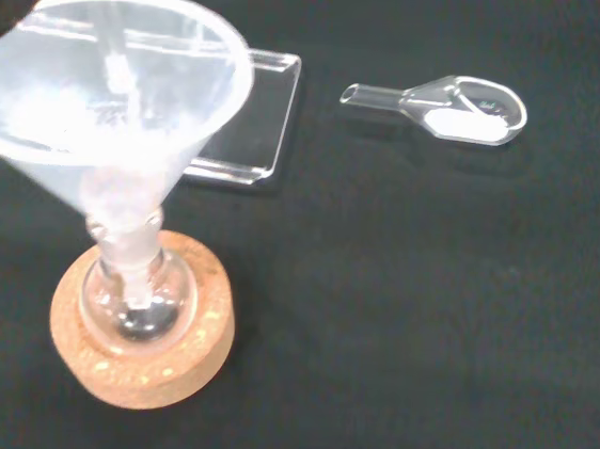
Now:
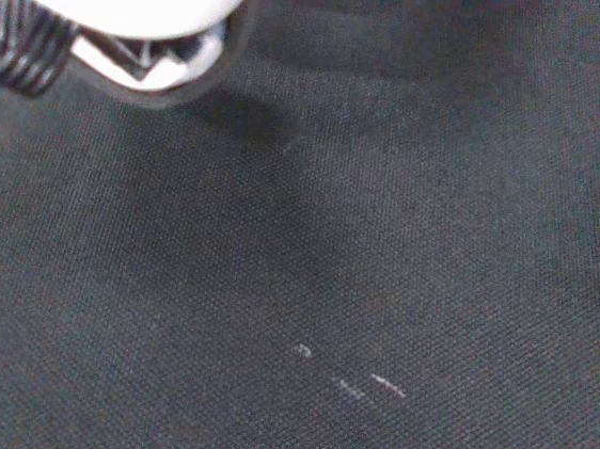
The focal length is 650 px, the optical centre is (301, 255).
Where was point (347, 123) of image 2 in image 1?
[498, 188]
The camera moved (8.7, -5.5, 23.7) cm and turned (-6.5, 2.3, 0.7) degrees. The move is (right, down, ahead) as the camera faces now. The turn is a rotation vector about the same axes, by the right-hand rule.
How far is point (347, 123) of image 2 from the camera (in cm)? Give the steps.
In image 1: (498, 188)
Lens distortion: small
With the camera's turn undone = (498, 188) rotated by (6.5, -2.3, -0.7) degrees = (472, 111)
Shift in x = 472 − 347 = 125 px
Pixels from centre = 472 − 301 = 171 px
Depth = (focal length × move right − pixels from centre × move ahead) / shift = (650 × 8.7 − 171 × 23.7) / 125 = (5655 − 4052.7) / 125 = 1602.3 / 125 = 12.8 cm
